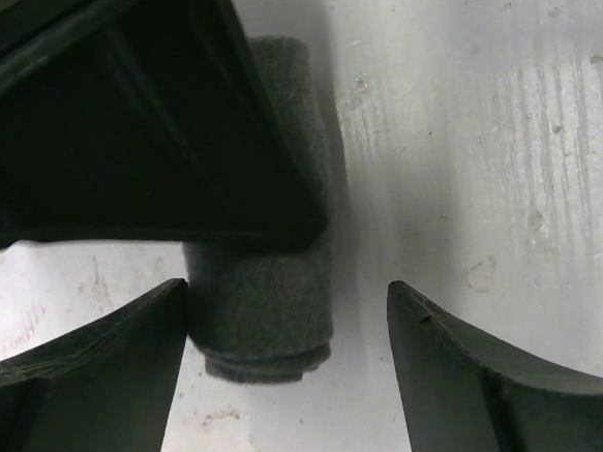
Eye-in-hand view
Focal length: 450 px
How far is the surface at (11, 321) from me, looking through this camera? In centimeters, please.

20.9 centimeters

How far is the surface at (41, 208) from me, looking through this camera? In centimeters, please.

8.7 centimeters

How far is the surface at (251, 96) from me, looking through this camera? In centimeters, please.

10.7 centimeters

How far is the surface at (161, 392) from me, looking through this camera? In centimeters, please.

11.8 centimeters

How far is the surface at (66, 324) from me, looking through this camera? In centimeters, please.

20.0 centimeters

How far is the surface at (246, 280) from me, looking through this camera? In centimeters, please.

12.9 centimeters

